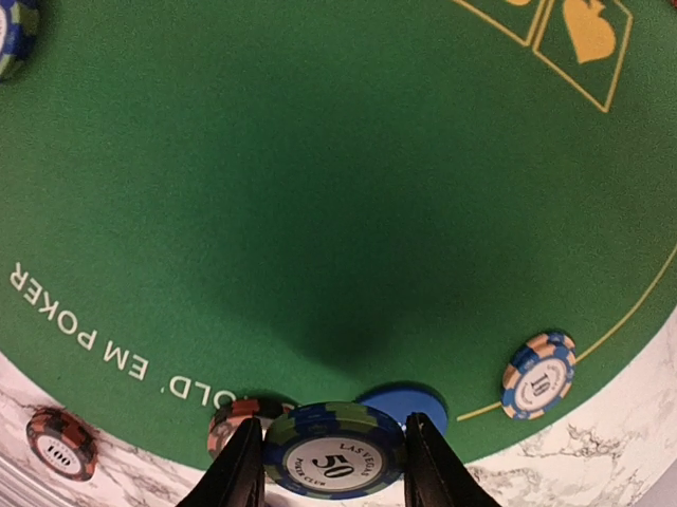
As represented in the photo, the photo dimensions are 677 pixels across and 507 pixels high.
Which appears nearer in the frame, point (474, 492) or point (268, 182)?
point (474, 492)

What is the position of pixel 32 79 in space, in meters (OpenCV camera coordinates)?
(-0.108, -0.062, 0.091)

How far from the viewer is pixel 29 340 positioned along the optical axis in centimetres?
11.7

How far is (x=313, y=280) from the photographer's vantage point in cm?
12.0

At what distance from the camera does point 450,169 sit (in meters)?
0.11

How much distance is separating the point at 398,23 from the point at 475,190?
61mm

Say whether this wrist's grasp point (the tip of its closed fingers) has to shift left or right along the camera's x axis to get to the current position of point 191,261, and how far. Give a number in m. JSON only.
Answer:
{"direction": "left", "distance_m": 0.047}

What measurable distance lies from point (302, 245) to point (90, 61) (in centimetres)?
9.7

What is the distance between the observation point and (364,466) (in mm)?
84

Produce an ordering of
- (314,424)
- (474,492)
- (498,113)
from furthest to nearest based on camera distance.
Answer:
(498,113)
(314,424)
(474,492)

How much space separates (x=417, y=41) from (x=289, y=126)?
1.95 inches

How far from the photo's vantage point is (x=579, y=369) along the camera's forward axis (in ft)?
0.47

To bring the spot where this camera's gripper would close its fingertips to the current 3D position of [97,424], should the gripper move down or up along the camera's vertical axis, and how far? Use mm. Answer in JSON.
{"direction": "down", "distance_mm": 27}

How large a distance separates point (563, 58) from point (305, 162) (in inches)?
4.15

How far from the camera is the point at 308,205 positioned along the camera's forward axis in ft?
0.37

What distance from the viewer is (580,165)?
0.382 feet

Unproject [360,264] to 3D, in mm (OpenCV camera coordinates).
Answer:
(10, 4, 120)

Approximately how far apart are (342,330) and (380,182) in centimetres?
5.2

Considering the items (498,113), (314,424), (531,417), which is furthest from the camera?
(531,417)

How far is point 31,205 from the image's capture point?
10.3 cm

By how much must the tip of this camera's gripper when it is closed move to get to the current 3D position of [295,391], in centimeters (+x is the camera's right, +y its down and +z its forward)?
(-1.4, 0.2, 3.8)

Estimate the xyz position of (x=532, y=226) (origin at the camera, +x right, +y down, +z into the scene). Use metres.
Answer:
(0.075, -0.009, 0.121)

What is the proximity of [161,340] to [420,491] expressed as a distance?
10.0 centimetres

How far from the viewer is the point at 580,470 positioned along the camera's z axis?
0.18 metres

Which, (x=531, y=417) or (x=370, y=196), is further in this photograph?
(x=531, y=417)

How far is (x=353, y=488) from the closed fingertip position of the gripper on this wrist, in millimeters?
18
